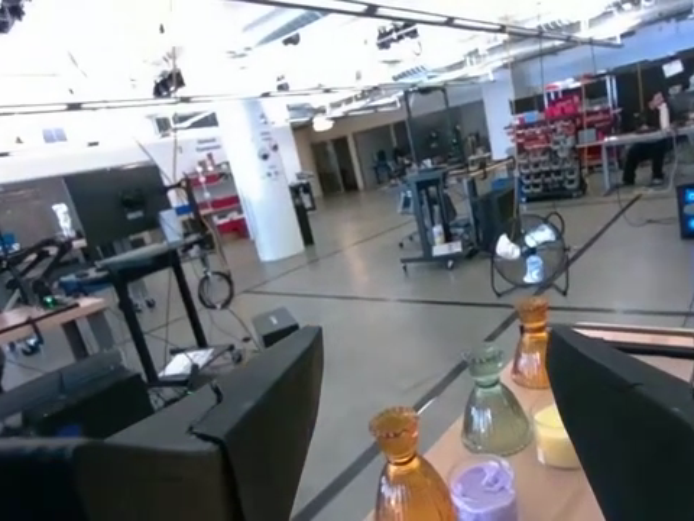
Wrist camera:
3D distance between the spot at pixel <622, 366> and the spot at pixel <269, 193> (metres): 4.94
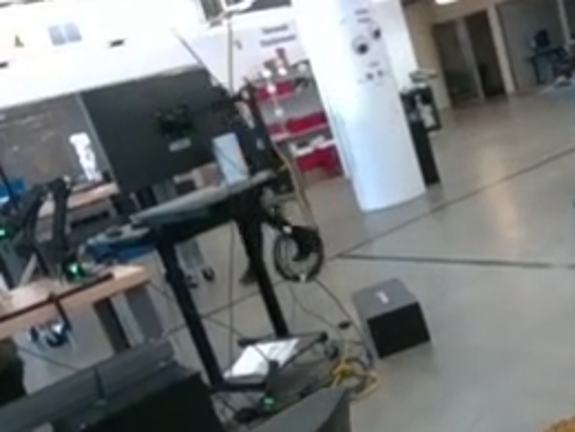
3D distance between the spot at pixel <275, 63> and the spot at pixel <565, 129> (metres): 2.18
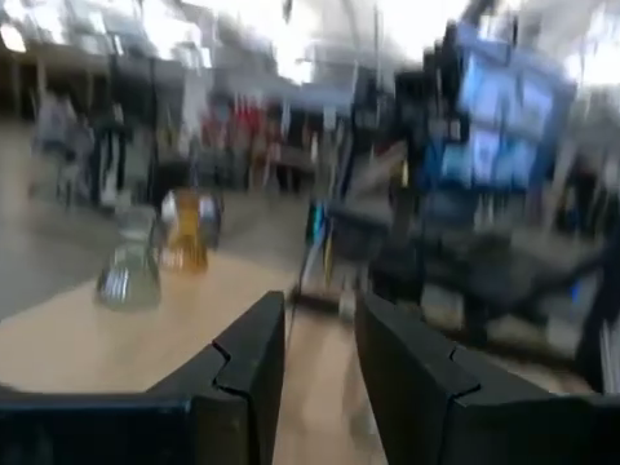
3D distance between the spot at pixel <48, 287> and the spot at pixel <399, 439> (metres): 2.48
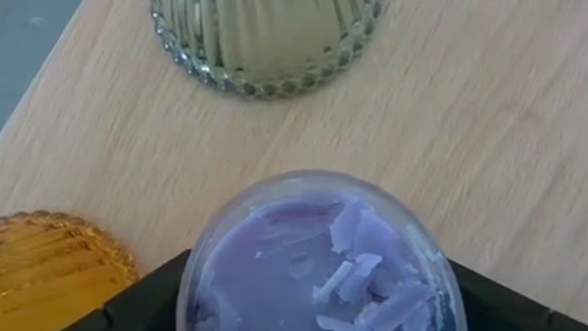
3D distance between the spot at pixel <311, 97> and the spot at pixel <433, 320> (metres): 0.07
